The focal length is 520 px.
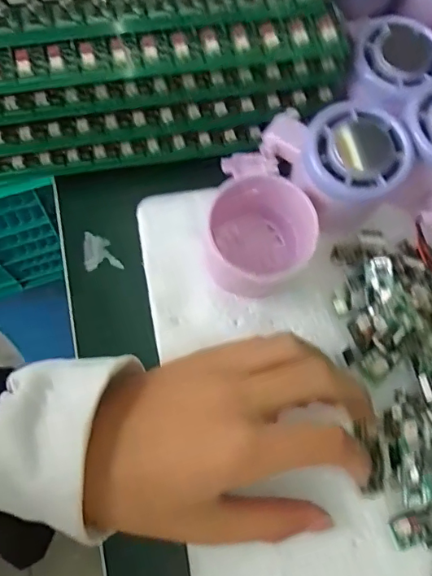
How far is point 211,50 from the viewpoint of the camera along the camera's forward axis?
0.27 metres

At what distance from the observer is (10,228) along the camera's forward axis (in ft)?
2.52

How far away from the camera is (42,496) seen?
21.9 centimetres

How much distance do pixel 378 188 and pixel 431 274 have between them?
0.07 metres

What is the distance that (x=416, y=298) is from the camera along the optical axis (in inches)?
11.17

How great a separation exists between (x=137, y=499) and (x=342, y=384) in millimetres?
109

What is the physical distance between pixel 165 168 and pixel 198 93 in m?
0.05

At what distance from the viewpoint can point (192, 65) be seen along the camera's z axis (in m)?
0.26

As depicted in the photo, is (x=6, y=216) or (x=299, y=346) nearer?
(x=299, y=346)

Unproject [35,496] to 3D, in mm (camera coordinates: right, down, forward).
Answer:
(-77, 89, 219)

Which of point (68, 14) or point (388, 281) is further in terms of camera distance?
point (388, 281)

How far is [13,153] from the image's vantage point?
28.3 centimetres

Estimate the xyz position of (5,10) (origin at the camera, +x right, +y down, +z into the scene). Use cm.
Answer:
(-10.5, -13.8, 24.8)

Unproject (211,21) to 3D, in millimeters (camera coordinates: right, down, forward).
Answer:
(-2, -138, 264)

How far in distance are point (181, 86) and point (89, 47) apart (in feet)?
0.17

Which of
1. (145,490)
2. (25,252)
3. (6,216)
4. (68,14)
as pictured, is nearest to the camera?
(145,490)

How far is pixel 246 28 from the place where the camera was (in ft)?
0.88

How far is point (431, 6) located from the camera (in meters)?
0.33

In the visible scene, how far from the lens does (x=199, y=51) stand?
0.885ft

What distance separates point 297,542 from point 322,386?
85 millimetres

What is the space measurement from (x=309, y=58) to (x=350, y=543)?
0.26 metres

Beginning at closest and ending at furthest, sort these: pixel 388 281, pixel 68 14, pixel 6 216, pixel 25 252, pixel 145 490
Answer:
pixel 145 490 → pixel 68 14 → pixel 388 281 → pixel 6 216 → pixel 25 252
